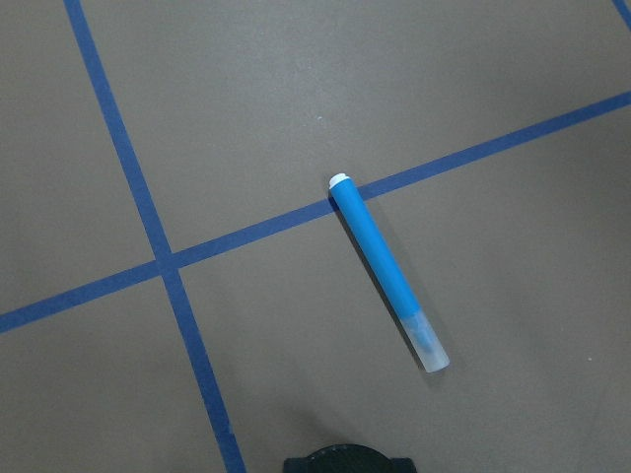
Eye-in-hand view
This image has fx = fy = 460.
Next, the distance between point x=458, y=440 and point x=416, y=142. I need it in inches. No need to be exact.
8 in
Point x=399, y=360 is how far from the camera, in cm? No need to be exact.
28 cm
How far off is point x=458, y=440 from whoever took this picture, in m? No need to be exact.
0.27 m
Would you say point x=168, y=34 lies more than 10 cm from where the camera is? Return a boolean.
true
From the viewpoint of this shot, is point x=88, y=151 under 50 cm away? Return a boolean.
true
